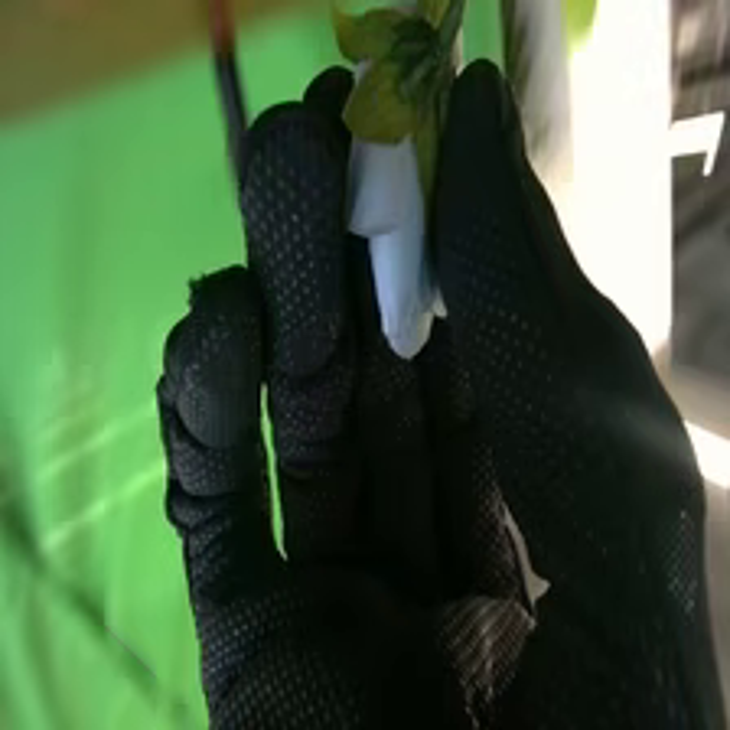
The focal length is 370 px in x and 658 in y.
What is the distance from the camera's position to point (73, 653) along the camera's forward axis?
40.83 inches

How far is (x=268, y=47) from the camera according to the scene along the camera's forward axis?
1.019m

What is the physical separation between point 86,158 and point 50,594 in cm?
66.9

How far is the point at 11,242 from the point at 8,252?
1.5 centimetres

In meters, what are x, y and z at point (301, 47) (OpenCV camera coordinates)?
(-0.192, -0.507, 1.048)

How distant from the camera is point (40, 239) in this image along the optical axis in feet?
2.957

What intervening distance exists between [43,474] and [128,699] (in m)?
0.458

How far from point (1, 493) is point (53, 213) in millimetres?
420

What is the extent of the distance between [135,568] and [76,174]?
63.3 centimetres

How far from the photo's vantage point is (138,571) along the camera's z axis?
1.087 metres

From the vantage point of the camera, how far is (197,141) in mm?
1036

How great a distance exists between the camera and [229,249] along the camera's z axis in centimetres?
109.9

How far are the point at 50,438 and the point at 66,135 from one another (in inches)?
17.28

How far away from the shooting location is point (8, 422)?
2.988 ft

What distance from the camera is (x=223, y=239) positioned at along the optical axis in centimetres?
108.9

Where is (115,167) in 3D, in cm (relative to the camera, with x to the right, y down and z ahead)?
(-66.2, -28.7, 95.6)

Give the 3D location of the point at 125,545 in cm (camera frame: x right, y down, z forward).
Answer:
(-70.7, 30.1, 106.2)

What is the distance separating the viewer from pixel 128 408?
3.362 ft
